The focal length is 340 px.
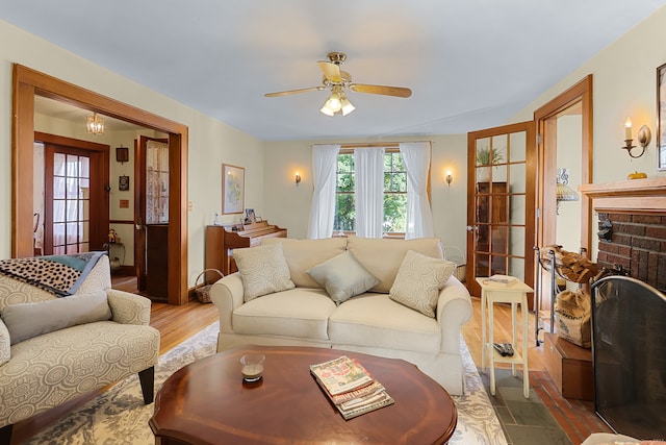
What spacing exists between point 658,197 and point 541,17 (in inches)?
50.6

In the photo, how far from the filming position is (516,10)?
81.4 inches

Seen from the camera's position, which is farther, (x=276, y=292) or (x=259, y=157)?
(x=259, y=157)

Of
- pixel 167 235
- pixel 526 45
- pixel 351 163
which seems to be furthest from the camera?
pixel 351 163

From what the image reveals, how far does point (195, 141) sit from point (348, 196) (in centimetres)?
273

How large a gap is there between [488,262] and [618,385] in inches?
98.3

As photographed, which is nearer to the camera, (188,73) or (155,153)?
(188,73)

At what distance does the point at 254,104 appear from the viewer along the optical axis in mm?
4035

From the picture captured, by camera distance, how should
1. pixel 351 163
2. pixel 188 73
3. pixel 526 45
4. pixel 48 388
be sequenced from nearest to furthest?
pixel 48 388
pixel 526 45
pixel 188 73
pixel 351 163

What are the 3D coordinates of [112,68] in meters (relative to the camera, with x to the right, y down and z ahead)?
(-1.93, -1.35, 3.01)

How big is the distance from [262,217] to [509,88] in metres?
4.36

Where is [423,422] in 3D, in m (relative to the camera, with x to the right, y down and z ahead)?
(0.32, 0.70, 1.20)

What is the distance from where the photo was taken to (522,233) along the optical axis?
390cm

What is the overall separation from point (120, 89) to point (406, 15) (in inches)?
105

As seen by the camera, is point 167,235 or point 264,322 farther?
point 167,235

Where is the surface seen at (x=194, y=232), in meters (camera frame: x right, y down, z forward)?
(-1.77, 0.13, 4.35)

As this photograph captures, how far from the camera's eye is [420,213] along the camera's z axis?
555 centimetres

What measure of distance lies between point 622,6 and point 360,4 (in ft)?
5.15

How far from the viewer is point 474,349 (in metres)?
2.85

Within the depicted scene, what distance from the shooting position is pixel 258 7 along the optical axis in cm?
206

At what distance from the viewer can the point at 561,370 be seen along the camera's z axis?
2.16m

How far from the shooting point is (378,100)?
3.87 metres

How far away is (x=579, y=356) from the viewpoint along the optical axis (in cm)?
215
